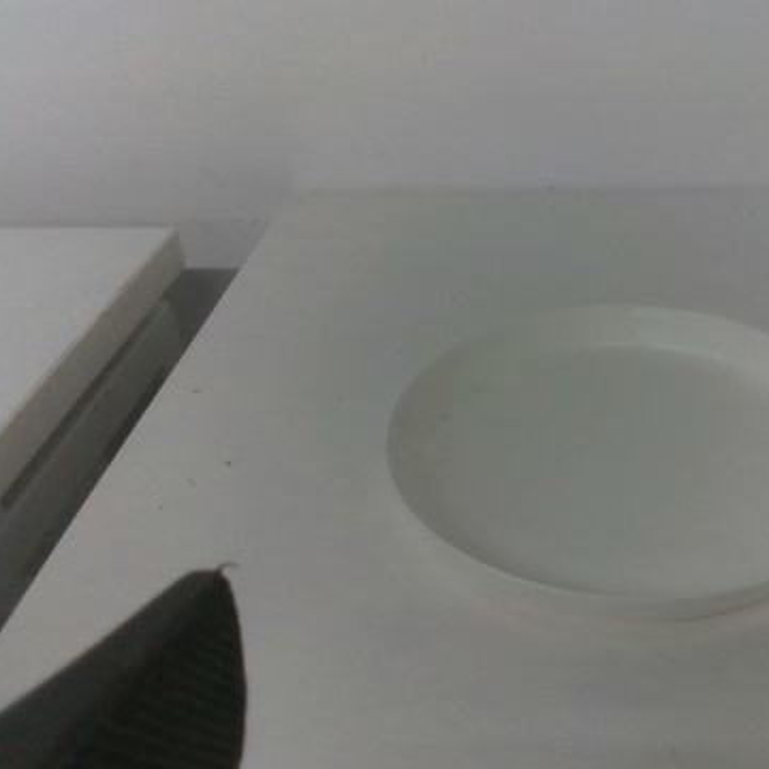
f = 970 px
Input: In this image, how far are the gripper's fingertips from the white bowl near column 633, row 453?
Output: Approximately 271 millimetres
